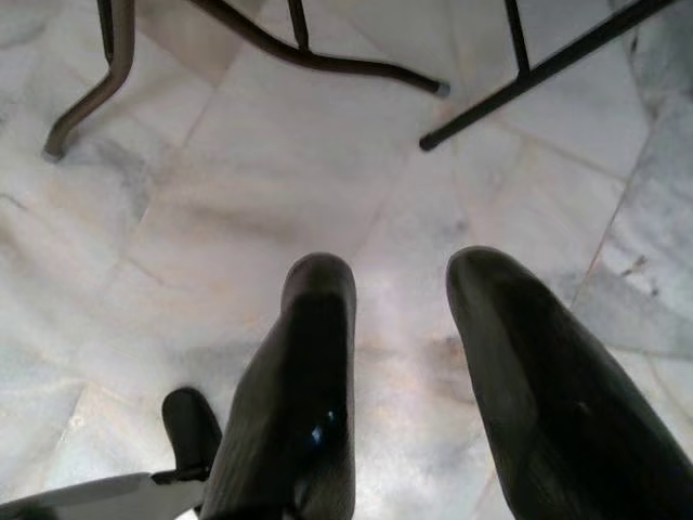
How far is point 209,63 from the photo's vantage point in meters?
0.70

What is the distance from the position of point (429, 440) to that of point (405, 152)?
1.415 feet

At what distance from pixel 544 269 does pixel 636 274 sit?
139 mm

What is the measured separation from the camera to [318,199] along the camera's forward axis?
0.67 m

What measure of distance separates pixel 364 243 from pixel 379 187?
8.8 cm

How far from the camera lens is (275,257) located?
0.67 m

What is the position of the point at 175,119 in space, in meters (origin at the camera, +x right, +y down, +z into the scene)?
(-0.273, -0.220, 0.690)

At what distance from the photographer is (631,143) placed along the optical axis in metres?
0.67

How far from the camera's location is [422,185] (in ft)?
2.19

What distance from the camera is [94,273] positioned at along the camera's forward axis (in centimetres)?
67.3

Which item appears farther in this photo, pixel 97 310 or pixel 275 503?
pixel 97 310

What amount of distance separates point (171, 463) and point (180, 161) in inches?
17.94

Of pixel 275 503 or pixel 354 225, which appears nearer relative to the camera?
pixel 275 503

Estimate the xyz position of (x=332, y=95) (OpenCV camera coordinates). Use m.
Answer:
(-0.023, -0.255, 0.684)

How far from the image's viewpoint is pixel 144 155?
2.255ft

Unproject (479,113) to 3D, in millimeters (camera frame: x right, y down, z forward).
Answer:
(171, -189, 568)

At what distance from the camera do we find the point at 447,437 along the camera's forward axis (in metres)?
0.64

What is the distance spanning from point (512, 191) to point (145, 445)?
2.203ft

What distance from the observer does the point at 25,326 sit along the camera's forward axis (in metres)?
0.67

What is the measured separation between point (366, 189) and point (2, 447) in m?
0.67

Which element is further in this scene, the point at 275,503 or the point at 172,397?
the point at 172,397
